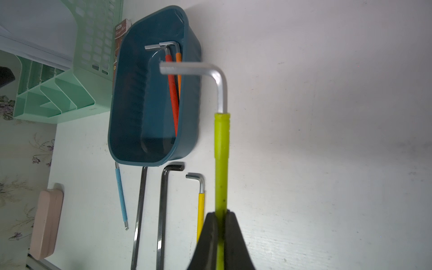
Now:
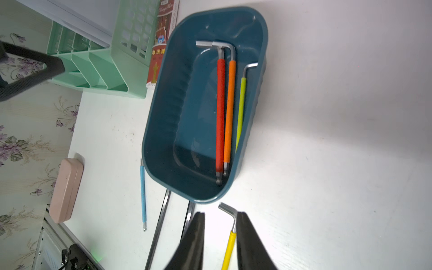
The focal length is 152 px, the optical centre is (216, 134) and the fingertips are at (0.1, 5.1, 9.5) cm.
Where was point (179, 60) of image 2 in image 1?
[133, 64]
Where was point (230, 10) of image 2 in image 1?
[161, 11]
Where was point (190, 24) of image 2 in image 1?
[135, 33]
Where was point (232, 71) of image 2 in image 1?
[178, 62]
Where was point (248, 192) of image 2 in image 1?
[207, 154]
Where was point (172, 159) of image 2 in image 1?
[141, 150]
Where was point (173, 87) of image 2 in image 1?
[131, 87]
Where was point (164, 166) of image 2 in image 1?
[133, 155]
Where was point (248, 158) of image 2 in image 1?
[203, 125]
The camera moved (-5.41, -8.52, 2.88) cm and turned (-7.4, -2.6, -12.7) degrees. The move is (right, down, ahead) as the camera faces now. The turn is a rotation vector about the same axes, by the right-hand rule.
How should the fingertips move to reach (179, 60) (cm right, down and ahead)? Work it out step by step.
Match in image 1: (133, 64)
Lens distortion: small
With the camera's turn undone = (133, 64) rotated by (7.4, 2.6, 12.7) degrees = (156, 23)
Parallax in y = 23 - 60 = -37 px
Pixels from centre = 23 - 134 = -111 px
Depth = (focal length * move down - pixels from centre * move ahead) / parallax = (152 * (-8.52) - (-111) * 2.88) / (-37) = (-1295.04 - (-319.68)) / (-37) = -975.36 / (-37) = 26.4 cm
Right of the camera: about -6.5 cm
Down from the camera: about -12.1 cm
Offset = (right, down, depth) - fingertips = (-6.5, -12.1, 26.4) - (0.1, 5.1, 9.5) = (-6.6, -17.2, 16.9) cm
Between the fingers? no
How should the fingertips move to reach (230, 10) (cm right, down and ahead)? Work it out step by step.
Match in image 1: (161, 11)
Lens distortion: small, but non-square pixels can throw off triangulation
Depth: about 20.4 cm
Right of the camera: about 1.9 cm
Down from the camera: about -15.6 cm
Offset = (right, down, depth) - fingertips = (1.9, -15.6, 20.4) - (0.1, 5.1, 9.5) = (1.8, -20.7, 10.9) cm
Between the fingers? no
